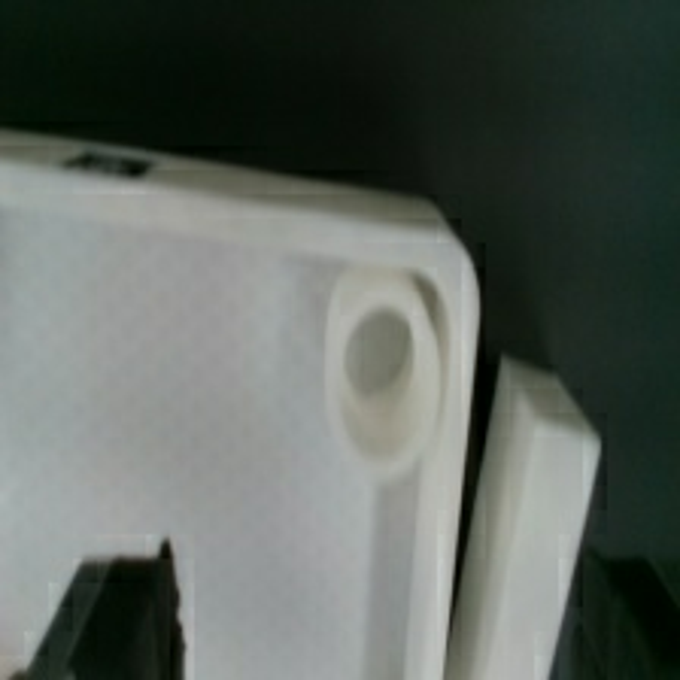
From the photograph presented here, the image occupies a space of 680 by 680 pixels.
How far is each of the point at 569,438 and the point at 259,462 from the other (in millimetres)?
101

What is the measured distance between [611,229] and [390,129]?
0.079 metres

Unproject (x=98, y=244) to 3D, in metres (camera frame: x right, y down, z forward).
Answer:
(-0.078, -0.016, 0.153)

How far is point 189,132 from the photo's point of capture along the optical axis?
15.2 centimetres

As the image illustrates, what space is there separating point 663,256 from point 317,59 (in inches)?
4.90

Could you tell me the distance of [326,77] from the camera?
151 millimetres

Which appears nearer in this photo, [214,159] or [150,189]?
[150,189]

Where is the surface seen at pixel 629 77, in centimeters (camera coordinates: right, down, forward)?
(9.2, -4.7, 15.6)

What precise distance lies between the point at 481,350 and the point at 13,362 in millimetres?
158

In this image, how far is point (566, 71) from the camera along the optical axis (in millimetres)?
154

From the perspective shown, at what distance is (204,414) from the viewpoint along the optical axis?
16.5 centimetres

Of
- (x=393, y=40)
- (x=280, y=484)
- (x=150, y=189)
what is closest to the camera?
(x=150, y=189)

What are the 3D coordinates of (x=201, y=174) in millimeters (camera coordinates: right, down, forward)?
(-43, -27, 143)

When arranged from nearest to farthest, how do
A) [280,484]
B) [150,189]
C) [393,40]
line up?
[150,189]
[393,40]
[280,484]

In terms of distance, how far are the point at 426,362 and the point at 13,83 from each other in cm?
13.5

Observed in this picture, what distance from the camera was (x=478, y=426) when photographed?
174 millimetres

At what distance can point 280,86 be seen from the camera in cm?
15.1

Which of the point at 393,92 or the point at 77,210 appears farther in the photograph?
the point at 393,92

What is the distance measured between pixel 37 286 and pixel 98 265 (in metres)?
0.020

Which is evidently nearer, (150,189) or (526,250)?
(150,189)

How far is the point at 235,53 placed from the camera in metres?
0.149

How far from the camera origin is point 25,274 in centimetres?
15.4

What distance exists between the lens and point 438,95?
0.505 feet
